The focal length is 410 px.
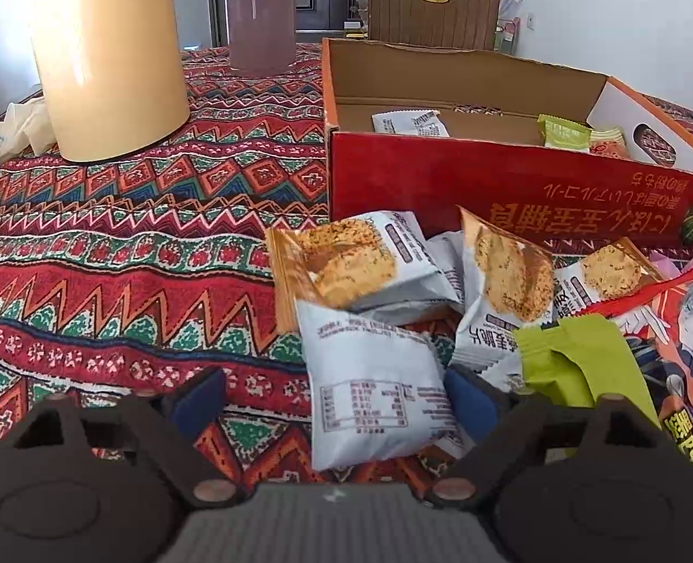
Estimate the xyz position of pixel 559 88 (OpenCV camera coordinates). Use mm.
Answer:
(235, -209, 368)

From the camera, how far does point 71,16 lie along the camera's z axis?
0.696ft

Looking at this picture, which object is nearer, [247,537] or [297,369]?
[247,537]

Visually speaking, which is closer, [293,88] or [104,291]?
[104,291]

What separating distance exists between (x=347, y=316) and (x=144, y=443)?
0.082 m

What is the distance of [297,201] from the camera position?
26.0 cm

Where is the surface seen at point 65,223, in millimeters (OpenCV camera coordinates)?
(-199, -40, 239)

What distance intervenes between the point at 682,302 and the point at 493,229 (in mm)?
99

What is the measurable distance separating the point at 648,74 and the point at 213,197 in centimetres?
126.1

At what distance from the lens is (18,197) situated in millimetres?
266

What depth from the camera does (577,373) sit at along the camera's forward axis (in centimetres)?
11.5

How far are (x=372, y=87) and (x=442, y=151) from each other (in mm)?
228

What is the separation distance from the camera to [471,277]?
0.548 feet

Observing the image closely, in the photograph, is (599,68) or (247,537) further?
(599,68)

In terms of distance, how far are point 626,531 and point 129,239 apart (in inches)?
10.45

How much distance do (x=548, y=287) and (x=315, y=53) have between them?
50.7 centimetres

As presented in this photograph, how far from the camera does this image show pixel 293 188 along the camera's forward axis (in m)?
0.270

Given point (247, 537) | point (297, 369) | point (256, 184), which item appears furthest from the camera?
point (256, 184)

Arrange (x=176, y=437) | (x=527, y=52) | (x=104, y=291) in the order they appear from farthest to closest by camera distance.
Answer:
(x=527, y=52), (x=104, y=291), (x=176, y=437)

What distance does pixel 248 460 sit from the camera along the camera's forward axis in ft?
0.456

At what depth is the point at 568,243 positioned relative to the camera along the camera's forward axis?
0.767 ft

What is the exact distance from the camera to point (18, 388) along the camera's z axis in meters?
0.148

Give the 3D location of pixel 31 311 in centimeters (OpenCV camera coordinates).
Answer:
(-17.6, 1.8, 18.0)
